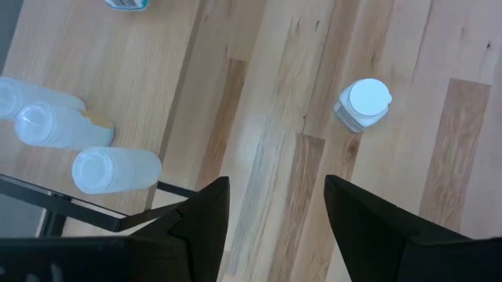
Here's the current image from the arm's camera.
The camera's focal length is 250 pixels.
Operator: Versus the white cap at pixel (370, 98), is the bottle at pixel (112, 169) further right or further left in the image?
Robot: left
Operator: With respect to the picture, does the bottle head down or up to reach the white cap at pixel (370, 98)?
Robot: up
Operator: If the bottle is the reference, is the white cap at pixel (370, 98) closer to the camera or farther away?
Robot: farther
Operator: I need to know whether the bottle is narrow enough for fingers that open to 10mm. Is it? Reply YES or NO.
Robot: NO
